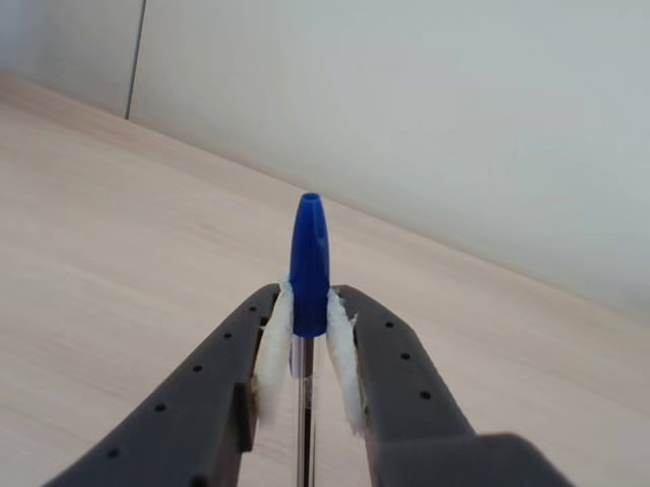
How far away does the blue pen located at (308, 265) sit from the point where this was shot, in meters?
It's 0.107 meters away.
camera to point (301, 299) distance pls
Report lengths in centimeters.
Estimated at 11.1 centimeters.
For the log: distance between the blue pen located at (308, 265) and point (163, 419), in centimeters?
~5.9 centimeters
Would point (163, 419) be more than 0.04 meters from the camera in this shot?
yep
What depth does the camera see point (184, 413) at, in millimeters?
It's roughly 63 millimeters from the lens.
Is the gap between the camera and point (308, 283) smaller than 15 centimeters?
yep
